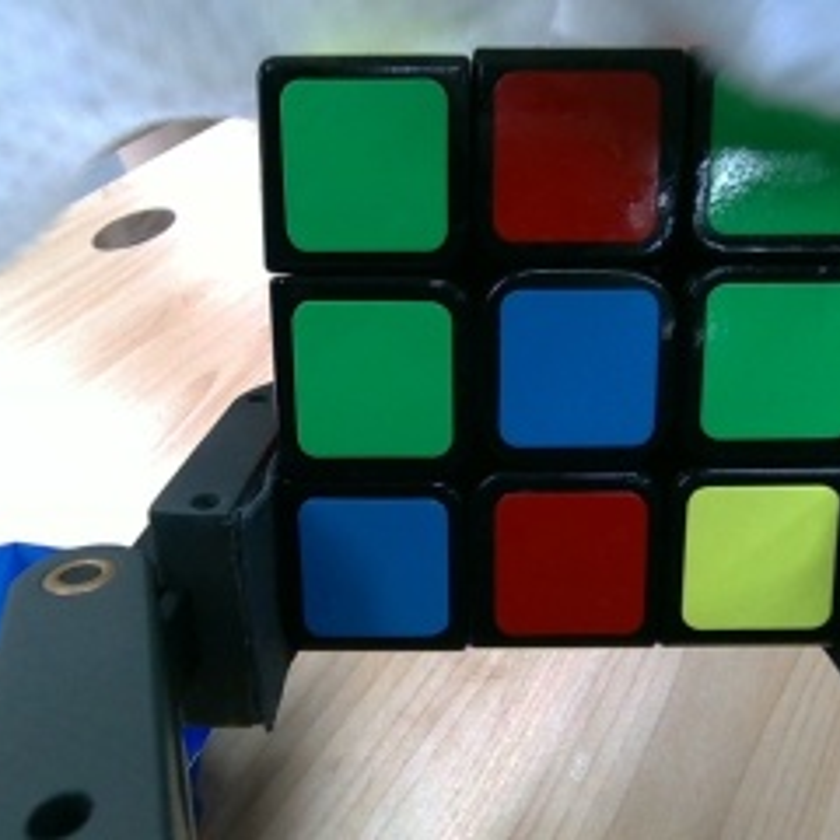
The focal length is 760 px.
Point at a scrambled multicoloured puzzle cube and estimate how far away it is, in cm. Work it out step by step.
Pixel: (572, 232)
Edge pixels: (571, 49), (580, 640)
Span in the image = √((580 - 571)² + (640 - 49)²) = 591 px
Real span ≈ 5.7 cm
Depth = focal length · real span / span in the image = 760 · 5.7 / 591 = 7.3 cm
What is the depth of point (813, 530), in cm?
7.5
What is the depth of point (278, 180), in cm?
7.0
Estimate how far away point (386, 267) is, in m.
0.073
